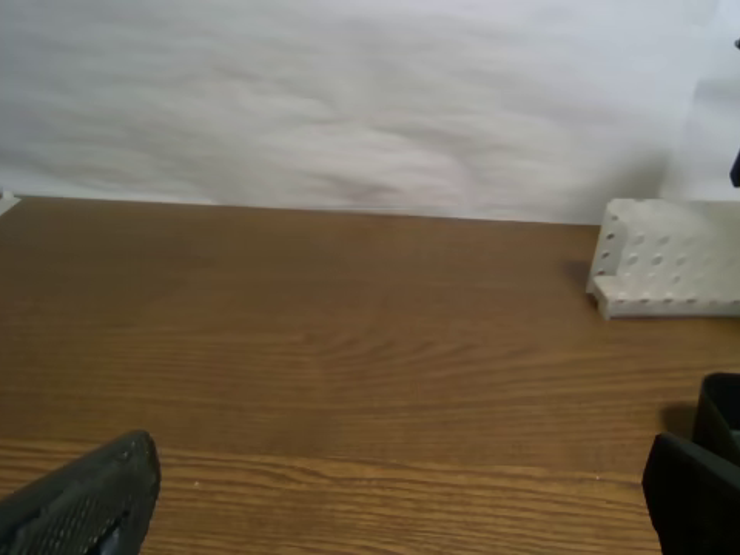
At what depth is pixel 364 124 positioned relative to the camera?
1.949ft

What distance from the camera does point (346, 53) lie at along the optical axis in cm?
55.8

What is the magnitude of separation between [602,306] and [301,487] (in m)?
0.312

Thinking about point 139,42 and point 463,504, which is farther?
point 139,42

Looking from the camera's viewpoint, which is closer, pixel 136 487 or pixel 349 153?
pixel 136 487

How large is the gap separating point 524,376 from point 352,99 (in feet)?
1.234

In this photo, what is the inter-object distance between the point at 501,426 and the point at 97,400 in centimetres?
28.0

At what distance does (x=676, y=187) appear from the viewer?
586mm

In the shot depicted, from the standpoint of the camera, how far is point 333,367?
0.387 metres

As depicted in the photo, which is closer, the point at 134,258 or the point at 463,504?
the point at 463,504

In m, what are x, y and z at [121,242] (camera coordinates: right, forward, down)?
(-0.276, 0.570, -0.038)

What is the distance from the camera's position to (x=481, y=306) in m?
0.462

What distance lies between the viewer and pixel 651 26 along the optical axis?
1.669 feet

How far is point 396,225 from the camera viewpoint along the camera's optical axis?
615mm

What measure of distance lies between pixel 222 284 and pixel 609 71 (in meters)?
0.470

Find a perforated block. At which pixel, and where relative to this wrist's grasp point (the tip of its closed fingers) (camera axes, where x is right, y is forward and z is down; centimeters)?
(709, 258), offset (29.1, 32.0, -5.3)

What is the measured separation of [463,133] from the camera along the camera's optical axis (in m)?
0.584

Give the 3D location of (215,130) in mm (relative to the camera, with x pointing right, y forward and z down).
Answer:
(-188, 619, -179)
